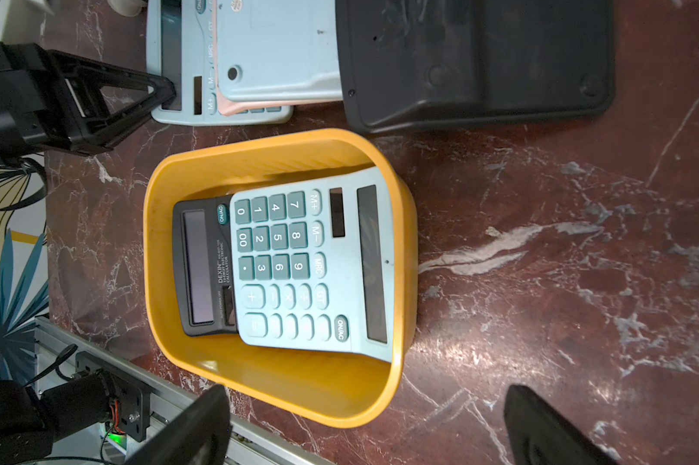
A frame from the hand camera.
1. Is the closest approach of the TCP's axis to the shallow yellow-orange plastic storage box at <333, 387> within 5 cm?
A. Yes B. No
B
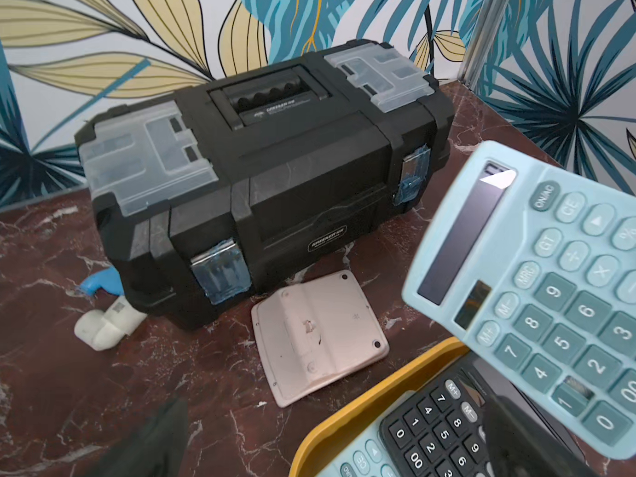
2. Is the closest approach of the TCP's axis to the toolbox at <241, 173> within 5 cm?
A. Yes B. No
B
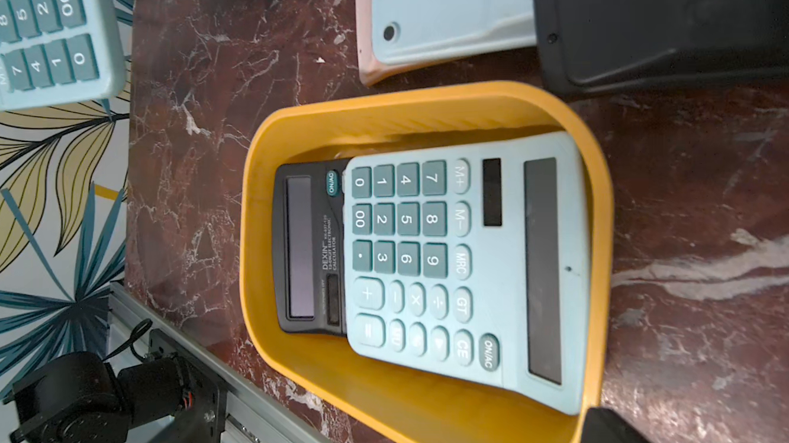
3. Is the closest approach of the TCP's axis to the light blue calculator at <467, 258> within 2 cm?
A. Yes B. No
B
